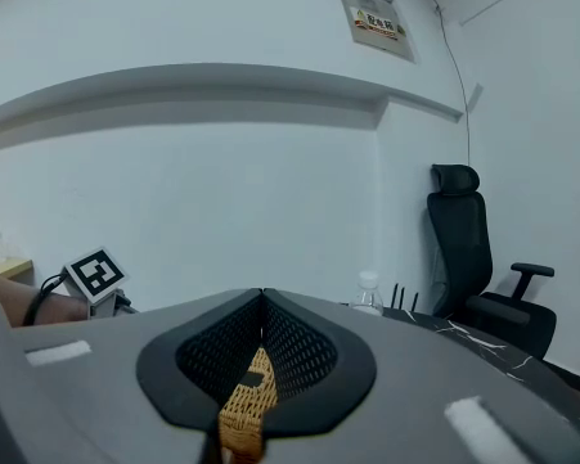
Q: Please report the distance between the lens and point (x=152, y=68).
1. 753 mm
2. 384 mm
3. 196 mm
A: 2
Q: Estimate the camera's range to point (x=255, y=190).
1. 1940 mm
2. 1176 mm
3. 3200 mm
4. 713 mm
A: 4
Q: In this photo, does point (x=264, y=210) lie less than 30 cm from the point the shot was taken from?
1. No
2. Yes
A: 1
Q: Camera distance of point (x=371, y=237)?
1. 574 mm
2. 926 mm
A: 2
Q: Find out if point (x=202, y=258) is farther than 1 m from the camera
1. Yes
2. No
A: 2
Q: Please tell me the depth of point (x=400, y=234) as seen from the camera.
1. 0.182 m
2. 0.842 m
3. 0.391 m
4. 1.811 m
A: 2
